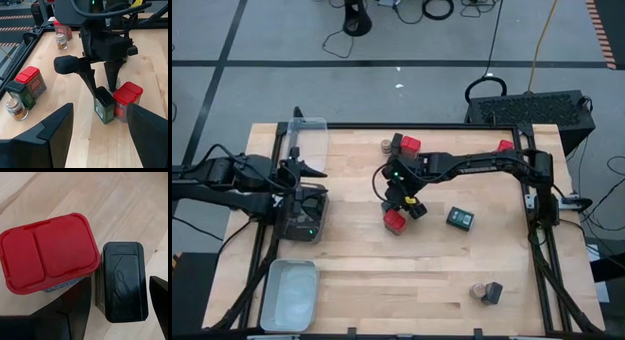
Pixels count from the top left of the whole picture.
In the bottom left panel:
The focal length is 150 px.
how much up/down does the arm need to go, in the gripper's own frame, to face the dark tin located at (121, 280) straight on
up: 0.003 metres
